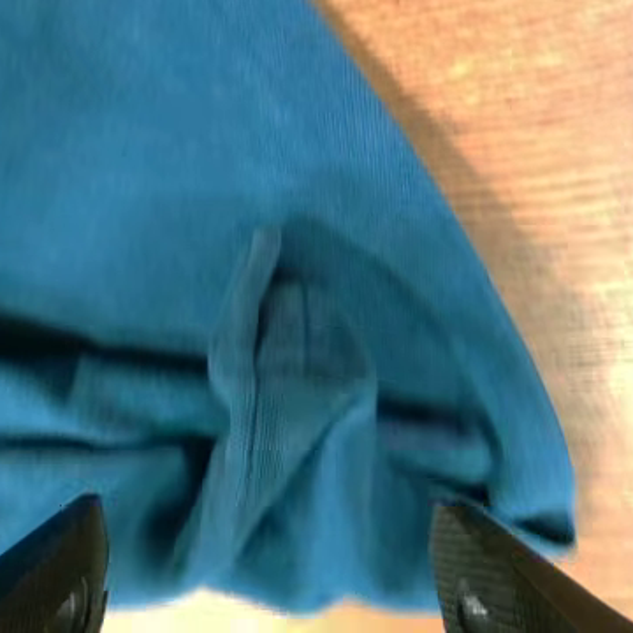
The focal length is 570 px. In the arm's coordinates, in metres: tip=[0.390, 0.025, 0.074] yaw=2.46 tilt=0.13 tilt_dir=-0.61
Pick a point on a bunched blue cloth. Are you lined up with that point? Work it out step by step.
Bunched blue cloth: at (254, 354)
Spot straight below the gripper: (316, 324)
Gap right in the image: about -0.017 m
Gap up in the image: about -0.009 m
Image right, in the arm's axes = (cos(yaw), sin(yaw)) = (cos(2.46), sin(2.46)) = (-0.777, 0.630)
Image up, in the arm's axes = (-sin(yaw), cos(yaw)) = (-0.630, -0.777)
Move = gap right * image right + gap up * image up = -0.017 * (-0.777, 0.630) + (-0.009) * (-0.630, -0.777) = (0.019, -0.004) m
New position = tip + move = (0.390, 0.025) + (0.019, -0.004) = (0.409, 0.021) m
Length of the move = sqrt(0.019^2 + (-0.004)^2) = 0.019 m
Lined up (within 0.02 m)? 0.019 < 0.02, so yes
